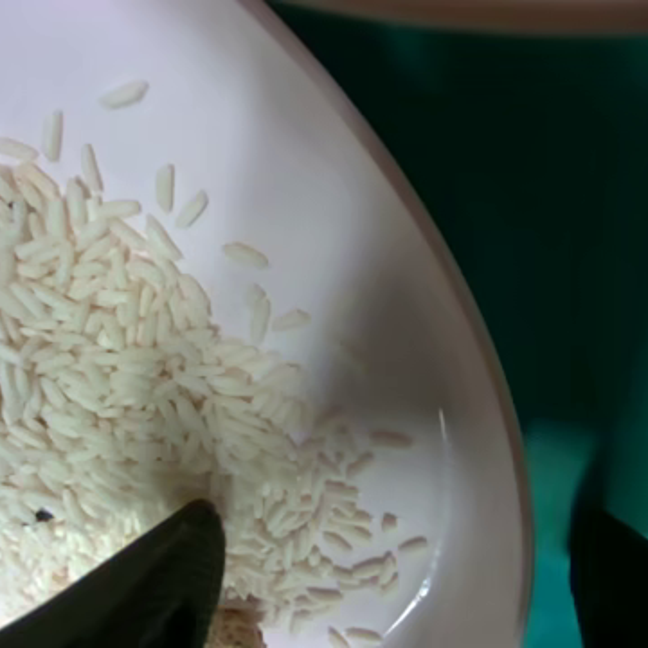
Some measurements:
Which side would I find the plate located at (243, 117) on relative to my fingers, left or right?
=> left
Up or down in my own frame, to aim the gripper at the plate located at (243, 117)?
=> up
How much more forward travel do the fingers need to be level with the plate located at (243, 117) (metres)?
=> 0.009 m
